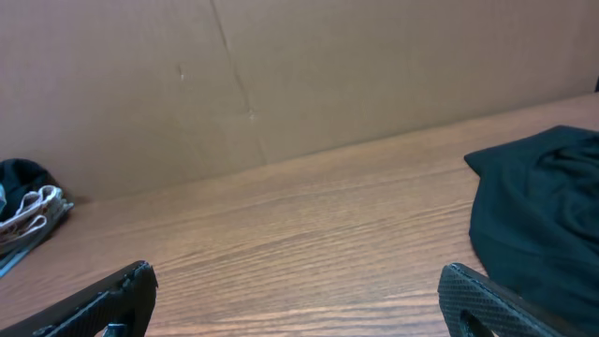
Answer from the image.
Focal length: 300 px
How far is point (573, 90) from point (535, 316) (centimetres)?
=> 72.0
Depth to point (573, 90), please. In centimetres, please.
=> 57.1
Farther one, point (535, 316) or point (253, 51)?
=> point (253, 51)
is point (112, 93) behind point (222, 278) depth-wise
=> yes
Straight-line distance, point (533, 21) to point (21, 273) (centimetres)?
=> 97.2
How far is point (533, 21) from where the picture was taken (centimetres)?
=> 51.3
Tell me the distance from the viewpoint to point (21, 273). In centimetres, please.
=> 51.2
